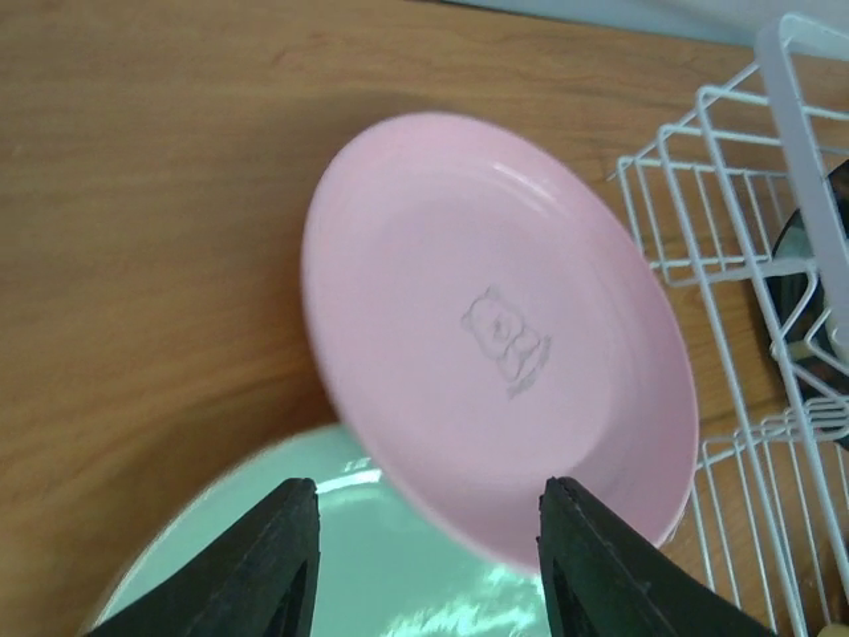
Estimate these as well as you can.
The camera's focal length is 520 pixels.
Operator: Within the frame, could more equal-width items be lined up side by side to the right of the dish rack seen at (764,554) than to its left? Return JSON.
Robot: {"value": "no"}
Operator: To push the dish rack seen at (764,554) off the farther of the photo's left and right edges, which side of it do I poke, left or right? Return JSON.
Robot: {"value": "right"}
